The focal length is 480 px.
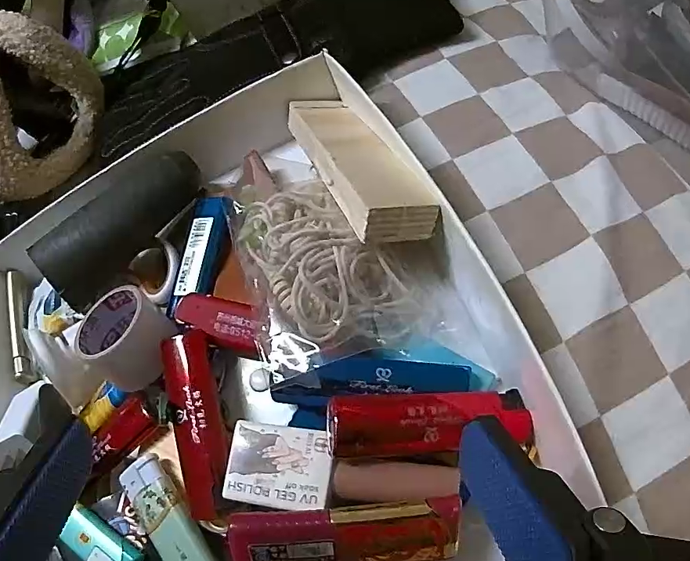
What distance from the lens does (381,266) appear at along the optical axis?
20.1 centimetres

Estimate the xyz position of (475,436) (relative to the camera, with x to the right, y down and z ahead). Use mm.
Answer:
(32, 37, 111)

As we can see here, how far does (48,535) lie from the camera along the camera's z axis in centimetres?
7.6

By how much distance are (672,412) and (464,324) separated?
0.108 meters

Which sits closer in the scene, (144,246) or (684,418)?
(684,418)

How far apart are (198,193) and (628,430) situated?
0.836ft

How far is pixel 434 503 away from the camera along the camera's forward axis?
0.481 feet

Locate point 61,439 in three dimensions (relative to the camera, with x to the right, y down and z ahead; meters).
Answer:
(-0.062, 0.036, 0.090)

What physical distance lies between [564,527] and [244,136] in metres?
0.261

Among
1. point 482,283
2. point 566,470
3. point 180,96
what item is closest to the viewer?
point 566,470

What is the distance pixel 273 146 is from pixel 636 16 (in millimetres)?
227

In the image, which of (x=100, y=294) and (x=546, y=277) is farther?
(x=100, y=294)

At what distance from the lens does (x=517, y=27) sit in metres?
0.293

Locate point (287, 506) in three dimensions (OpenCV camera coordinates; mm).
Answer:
(-19, 80, 157)

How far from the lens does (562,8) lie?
0.776 ft

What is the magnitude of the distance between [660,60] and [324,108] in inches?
7.62

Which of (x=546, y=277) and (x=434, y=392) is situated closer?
(x=434, y=392)

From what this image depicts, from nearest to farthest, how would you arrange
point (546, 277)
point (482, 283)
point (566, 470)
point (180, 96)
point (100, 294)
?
point (566, 470) → point (482, 283) → point (546, 277) → point (100, 294) → point (180, 96)

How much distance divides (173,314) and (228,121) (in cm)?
11.8

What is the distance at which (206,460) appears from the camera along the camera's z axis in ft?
0.587

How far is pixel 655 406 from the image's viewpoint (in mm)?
177

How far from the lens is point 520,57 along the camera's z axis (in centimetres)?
28.0

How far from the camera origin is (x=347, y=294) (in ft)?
0.633
